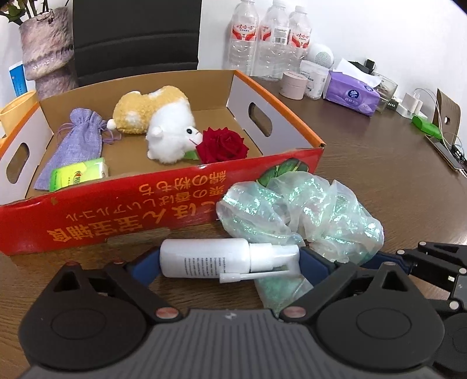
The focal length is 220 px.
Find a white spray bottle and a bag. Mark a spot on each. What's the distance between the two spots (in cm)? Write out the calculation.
White spray bottle: at (216, 259), depth ≈ 13.0 cm
Bag: at (306, 210), depth ≈ 14.6 cm
Gap in the image plane ≈ 6.8 cm
Depth gap = 14.6 − 13.0 = 1.6 cm
Total distance = √(gap in the image plane² + depth gap²) = √(6.8² + 1.6²) = 7.0 cm
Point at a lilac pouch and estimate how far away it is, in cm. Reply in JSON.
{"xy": [76, 140], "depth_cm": 21.2}
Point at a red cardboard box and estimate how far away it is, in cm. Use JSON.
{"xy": [146, 216], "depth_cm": 15.5}
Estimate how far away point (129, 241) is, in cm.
17.0
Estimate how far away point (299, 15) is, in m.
0.383
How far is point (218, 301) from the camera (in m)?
0.145
